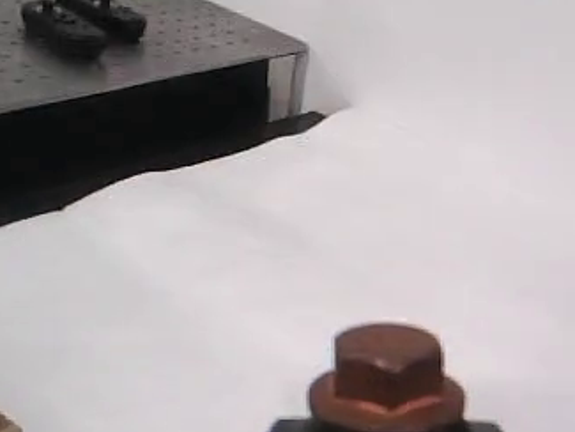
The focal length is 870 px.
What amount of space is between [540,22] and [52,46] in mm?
418

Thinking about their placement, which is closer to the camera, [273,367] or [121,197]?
[273,367]

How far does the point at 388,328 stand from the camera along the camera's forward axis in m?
0.112

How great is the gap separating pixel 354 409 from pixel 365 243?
1.899 ft

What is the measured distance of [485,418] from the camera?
0.533m

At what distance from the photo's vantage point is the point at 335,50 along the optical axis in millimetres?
871

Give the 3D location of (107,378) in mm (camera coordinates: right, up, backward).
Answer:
(-109, -99, -546)

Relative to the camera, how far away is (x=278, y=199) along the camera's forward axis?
722 mm

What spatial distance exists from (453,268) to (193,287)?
0.662 ft

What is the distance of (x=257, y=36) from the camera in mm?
890

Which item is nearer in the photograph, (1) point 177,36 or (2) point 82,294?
(2) point 82,294

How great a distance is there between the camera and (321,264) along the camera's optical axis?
0.650m

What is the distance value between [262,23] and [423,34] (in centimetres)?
19.5

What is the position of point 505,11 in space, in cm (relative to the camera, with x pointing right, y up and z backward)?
(18.6, 17.5, -74.0)

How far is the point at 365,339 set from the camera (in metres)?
0.110

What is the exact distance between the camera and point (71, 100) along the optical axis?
702 millimetres

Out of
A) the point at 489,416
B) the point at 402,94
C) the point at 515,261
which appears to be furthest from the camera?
the point at 402,94

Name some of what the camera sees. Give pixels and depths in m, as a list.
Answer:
- copper bolt (386, 372): 0.103 m
